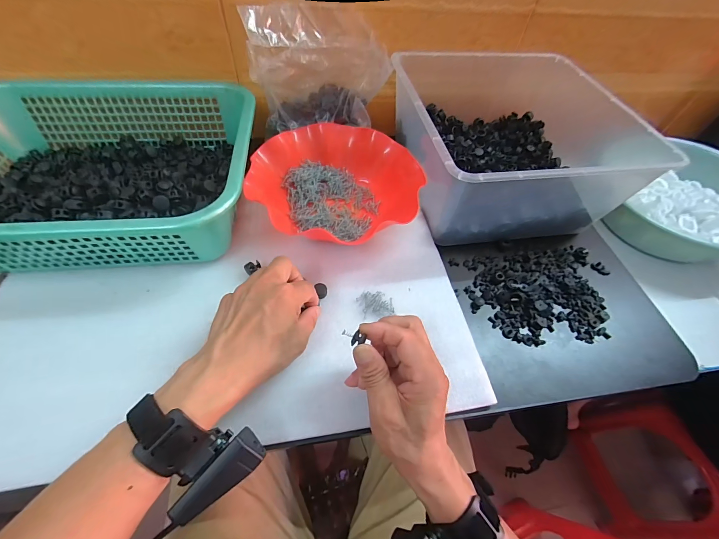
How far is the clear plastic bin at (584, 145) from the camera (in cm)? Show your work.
Edges: (408, 148), (677, 148)
Physical size ≈ 41.8 cm
Size in pixels = 677 - 408 = 269 px
Focal length ≈ 320 px
Distance from the camera = focal length × physical size / size in pixels = 320 × 41.8 / 269 = 49.7 cm
